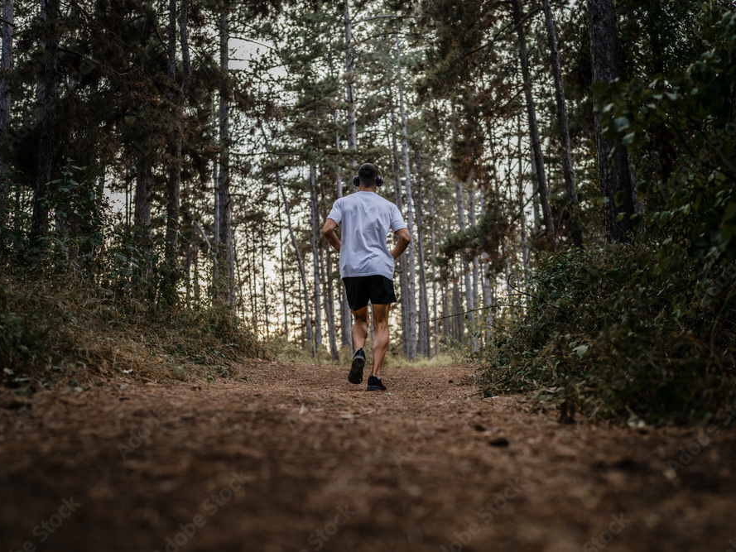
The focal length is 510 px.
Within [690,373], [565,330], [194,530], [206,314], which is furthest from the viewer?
[206,314]

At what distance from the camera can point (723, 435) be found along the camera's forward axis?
2.00 metres

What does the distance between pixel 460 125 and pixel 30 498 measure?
1423 centimetres

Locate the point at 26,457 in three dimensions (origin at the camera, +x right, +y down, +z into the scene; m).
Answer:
(-1.17, 0.62, 1.76)

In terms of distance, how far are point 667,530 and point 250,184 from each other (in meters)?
22.6

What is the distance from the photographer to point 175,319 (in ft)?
20.6

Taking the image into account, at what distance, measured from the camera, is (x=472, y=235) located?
47.6ft

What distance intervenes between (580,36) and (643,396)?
27.0ft

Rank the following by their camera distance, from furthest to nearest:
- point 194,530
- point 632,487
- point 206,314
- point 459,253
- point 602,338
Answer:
1. point 459,253
2. point 206,314
3. point 602,338
4. point 632,487
5. point 194,530

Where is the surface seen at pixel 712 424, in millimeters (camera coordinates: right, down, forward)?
(1502, 646, 2202)

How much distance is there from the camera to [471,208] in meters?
24.7

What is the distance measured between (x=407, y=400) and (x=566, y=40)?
375 inches

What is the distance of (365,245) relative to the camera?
17.7 ft

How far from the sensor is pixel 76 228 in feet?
19.0

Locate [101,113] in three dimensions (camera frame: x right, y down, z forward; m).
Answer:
(-5.31, -3.24, 10.24)

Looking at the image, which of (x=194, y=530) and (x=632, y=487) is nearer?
(x=194, y=530)

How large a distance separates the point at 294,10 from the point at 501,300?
47.4 feet

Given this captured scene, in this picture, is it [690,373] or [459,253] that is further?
[459,253]

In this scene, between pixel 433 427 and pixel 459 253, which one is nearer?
pixel 433 427

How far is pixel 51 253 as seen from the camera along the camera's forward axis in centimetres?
486

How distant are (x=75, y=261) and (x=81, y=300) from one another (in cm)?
74

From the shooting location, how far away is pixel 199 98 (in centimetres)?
1192

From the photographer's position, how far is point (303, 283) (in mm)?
20742
